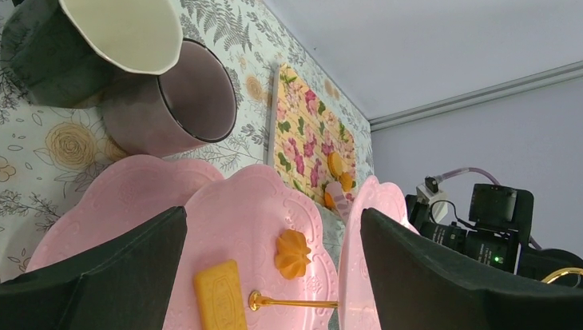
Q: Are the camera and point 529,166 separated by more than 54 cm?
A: yes
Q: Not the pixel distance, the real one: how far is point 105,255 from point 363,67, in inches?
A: 30.5 in
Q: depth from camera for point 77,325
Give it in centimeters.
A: 6.7 cm
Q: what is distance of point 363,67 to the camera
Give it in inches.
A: 31.1 in
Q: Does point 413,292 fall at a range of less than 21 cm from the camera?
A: yes
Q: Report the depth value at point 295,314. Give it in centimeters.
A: 29.4 cm
